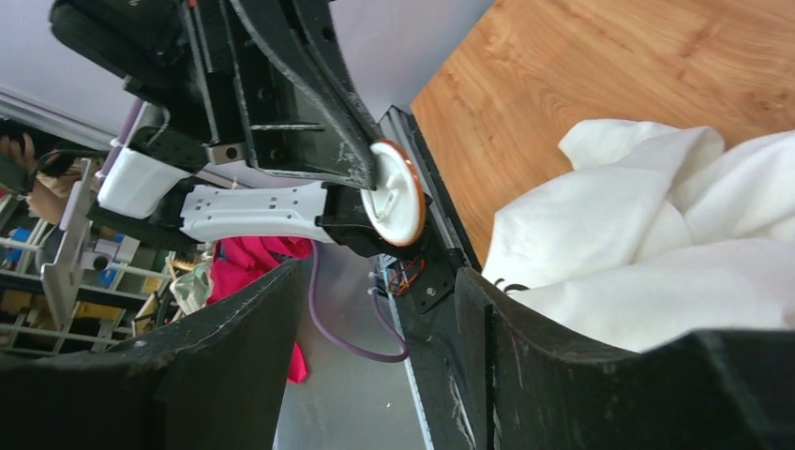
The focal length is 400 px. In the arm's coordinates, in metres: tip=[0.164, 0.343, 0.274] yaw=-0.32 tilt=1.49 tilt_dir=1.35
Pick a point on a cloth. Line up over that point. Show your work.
Cloth: pixel (661, 283)
Where the gripper would land: (655, 372)
Gap right in the picture ≈ 0.053 m
Gap up in the picture ≈ 0.019 m
Picture right, in the arm's axes = (cos(yaw), sin(yaw)) = (cos(-0.32), sin(-0.32)) = (0.949, -0.315)
Picture up, in the arm's axes = (-sin(yaw), cos(yaw)) = (0.315, 0.949)
Move = gap right × picture right + gap up × picture up = 0.053 × (0.949, -0.315) + 0.019 × (0.315, 0.949) = (0.056, 0.001) m
Target = tip + move = (0.164, 0.343) + (0.056, 0.001) = (0.220, 0.344) m
Length of the move = √(0.056² + 0.001²) = 0.056 m
Already lined up (within 0.02 m)? 0.056 ≥ 0.02, so no
